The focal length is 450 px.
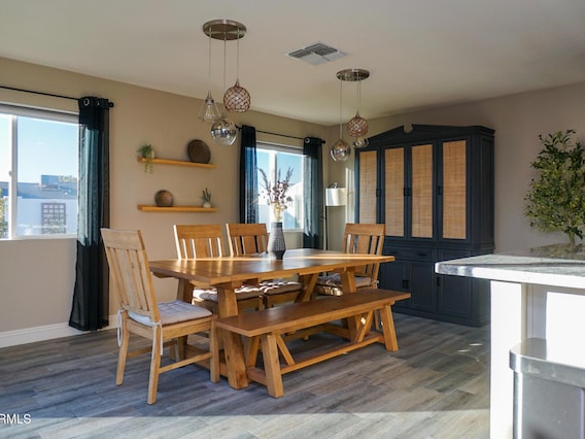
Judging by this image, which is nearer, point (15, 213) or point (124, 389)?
point (124, 389)

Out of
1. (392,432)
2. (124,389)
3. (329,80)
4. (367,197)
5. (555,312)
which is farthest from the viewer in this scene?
(367,197)

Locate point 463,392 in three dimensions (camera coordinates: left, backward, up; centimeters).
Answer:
(-110, -293, -111)

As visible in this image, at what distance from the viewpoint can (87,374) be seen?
3188 mm

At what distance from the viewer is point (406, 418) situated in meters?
2.55

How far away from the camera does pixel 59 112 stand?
13.7ft

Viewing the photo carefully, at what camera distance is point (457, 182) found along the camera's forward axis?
4.86 m

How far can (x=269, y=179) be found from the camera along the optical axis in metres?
6.11

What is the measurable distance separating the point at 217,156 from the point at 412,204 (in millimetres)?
2352

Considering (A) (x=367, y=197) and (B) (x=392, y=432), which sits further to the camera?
(A) (x=367, y=197)

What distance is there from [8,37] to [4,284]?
79.9 inches

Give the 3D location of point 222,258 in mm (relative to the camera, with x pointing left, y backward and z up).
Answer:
(583, -3780, -323)

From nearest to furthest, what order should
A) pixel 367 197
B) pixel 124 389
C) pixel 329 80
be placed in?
1. pixel 124 389
2. pixel 329 80
3. pixel 367 197

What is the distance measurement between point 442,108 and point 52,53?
13.9 feet

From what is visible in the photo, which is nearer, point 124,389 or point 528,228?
point 124,389

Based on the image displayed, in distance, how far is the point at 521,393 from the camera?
4.51 feet

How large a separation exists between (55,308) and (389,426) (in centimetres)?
321

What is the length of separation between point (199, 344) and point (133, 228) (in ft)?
4.92

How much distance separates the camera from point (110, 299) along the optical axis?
177 inches

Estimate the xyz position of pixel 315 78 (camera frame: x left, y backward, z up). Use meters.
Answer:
(-0.23, -4.45, 1.38)

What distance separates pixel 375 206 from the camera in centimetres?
555

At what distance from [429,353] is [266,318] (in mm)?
1573

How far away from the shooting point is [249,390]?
9.68 ft
